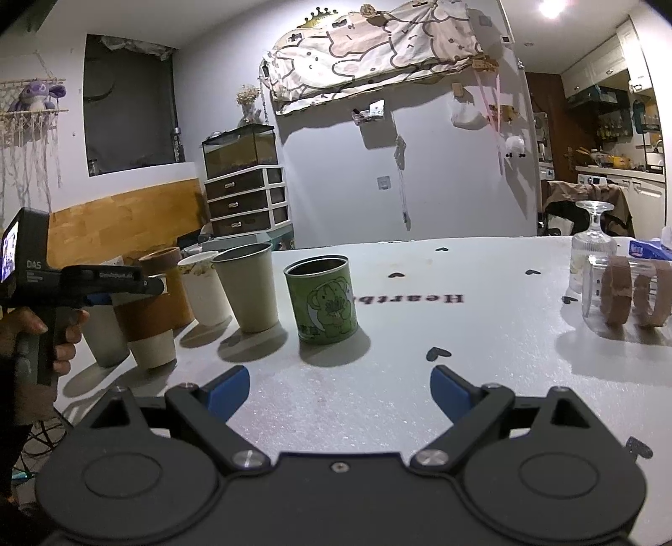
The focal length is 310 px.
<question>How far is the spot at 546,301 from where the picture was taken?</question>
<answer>Approximately 34.1 centimeters</answer>
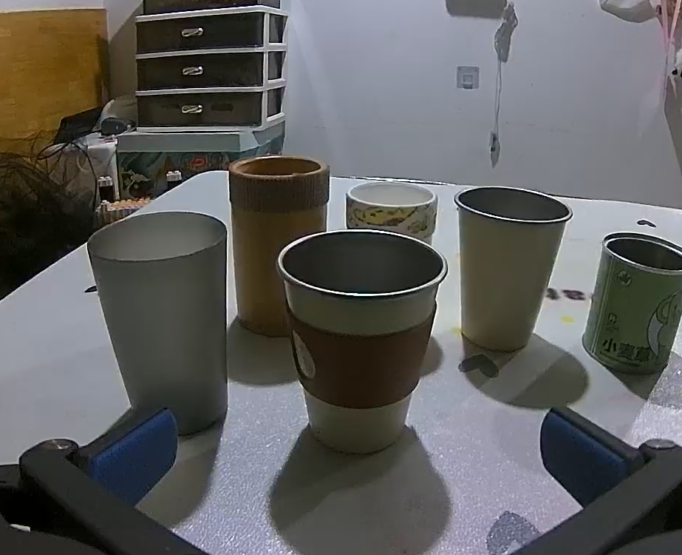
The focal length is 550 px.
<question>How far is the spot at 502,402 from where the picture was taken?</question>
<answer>Approximately 33.3 centimeters</answer>
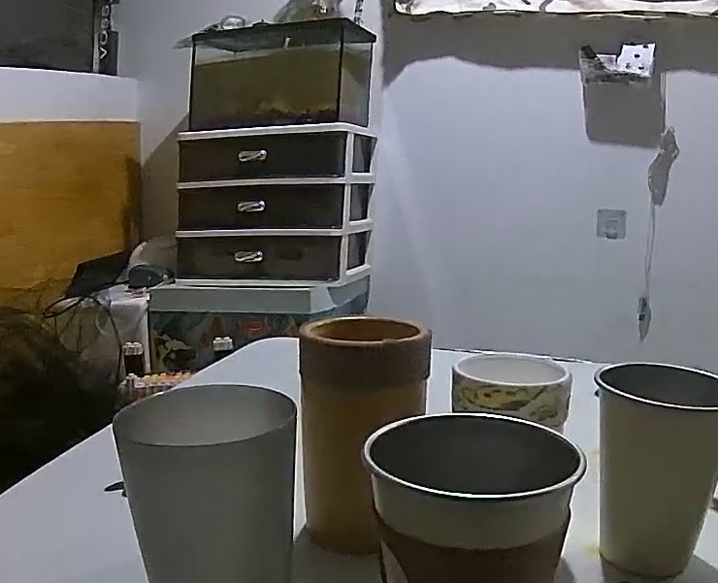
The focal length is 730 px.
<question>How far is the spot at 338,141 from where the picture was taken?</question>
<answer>Approximately 124.4 centimeters</answer>
